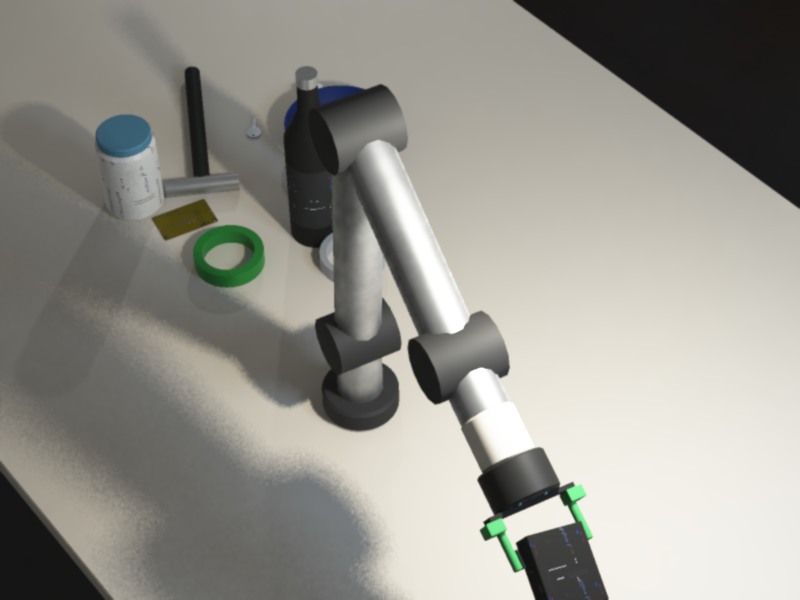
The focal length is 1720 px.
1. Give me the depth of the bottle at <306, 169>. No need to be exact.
2.4 meters
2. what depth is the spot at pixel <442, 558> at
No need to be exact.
2.2 meters
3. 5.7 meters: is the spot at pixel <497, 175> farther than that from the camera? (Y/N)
N
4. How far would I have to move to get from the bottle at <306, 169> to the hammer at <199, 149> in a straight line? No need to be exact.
0.3 meters
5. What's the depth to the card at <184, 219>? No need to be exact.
2.6 meters
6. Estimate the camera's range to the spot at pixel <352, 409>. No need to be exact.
2.3 meters
